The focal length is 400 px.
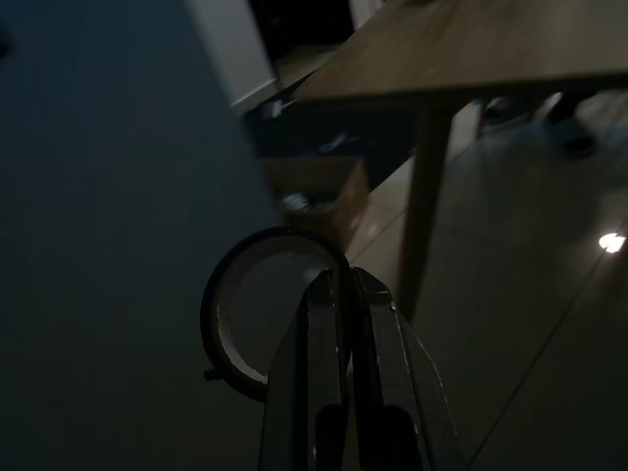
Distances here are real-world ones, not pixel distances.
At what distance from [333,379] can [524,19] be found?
0.456 metres

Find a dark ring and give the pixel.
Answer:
(228, 314)

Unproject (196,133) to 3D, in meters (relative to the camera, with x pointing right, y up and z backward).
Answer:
(-0.135, 0.113, -0.440)

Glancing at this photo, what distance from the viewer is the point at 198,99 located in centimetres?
42.7

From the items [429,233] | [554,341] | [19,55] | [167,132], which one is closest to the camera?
[19,55]

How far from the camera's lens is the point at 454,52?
15.49 inches

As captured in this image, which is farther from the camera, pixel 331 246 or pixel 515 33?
pixel 515 33

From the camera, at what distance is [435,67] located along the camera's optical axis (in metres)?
0.384

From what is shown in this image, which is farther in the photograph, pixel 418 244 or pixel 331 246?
pixel 418 244

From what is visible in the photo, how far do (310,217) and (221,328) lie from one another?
1067 millimetres

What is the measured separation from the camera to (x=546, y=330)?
2.898 feet

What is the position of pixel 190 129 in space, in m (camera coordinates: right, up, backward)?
(-0.140, 0.116, -0.434)

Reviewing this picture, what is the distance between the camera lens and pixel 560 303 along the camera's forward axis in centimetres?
91.7

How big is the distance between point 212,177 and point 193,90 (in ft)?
0.322

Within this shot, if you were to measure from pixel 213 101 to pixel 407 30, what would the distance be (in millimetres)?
252

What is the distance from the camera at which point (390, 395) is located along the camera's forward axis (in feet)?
0.226

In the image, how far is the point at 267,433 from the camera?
6.5 cm

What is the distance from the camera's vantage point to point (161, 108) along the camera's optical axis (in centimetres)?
40.6
